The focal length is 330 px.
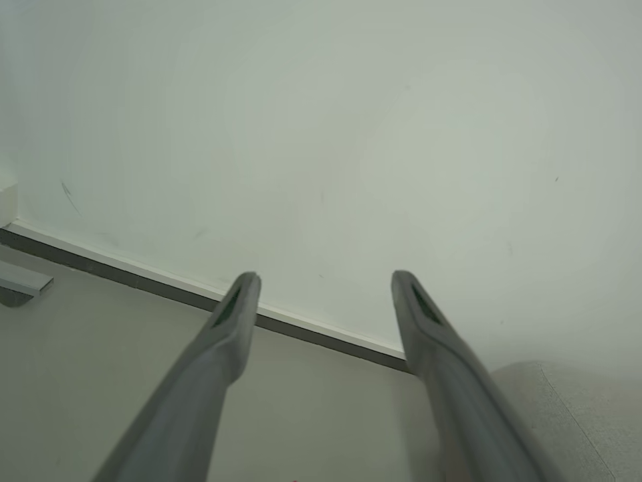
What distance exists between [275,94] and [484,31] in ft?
1.163

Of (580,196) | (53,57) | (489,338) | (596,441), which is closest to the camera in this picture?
(596,441)

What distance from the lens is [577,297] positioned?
2.595 ft

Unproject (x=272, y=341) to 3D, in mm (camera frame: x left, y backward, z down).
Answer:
(120, -806, 250)

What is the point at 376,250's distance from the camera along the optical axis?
72.2cm

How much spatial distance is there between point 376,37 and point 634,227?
0.693 metres

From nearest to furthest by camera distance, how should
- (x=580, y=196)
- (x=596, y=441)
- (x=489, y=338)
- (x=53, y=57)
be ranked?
(x=596, y=441)
(x=53, y=57)
(x=580, y=196)
(x=489, y=338)

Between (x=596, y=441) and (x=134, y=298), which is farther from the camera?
(x=134, y=298)

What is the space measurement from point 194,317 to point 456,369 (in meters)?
0.772

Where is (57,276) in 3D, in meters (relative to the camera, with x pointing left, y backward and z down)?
(0.575, -0.691, 0.078)

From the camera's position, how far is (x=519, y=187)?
0.655m

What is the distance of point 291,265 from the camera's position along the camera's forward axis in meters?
0.740

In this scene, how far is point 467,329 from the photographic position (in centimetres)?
83.8

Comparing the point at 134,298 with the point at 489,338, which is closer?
the point at 134,298

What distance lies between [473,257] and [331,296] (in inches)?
13.19

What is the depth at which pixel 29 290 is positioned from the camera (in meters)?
0.555

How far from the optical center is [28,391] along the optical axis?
0.486 metres

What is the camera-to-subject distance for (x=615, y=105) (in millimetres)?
583

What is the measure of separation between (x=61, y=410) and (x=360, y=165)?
65.5 centimetres

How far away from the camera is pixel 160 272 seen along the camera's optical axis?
0.742 metres

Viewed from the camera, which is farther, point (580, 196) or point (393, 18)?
point (580, 196)

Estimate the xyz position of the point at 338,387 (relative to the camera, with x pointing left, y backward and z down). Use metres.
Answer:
(-0.042, -0.760, 0.349)

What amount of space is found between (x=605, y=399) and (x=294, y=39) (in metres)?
0.767
